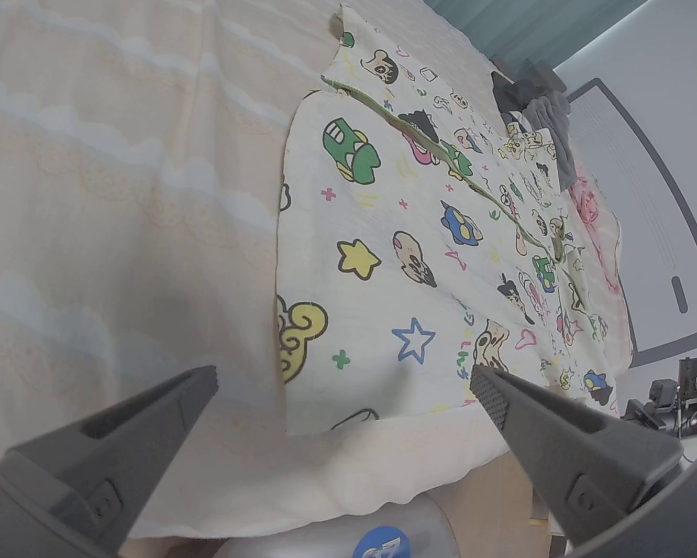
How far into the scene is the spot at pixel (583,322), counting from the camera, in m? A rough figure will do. 0.32 meters.
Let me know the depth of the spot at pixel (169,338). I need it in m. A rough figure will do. 0.09 meters.
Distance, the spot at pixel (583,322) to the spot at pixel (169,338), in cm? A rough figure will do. 47 centimeters.
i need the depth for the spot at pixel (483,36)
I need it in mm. 1116 millimeters.
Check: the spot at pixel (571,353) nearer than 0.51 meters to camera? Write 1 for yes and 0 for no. 1
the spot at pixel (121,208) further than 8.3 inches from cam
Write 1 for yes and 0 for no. 0
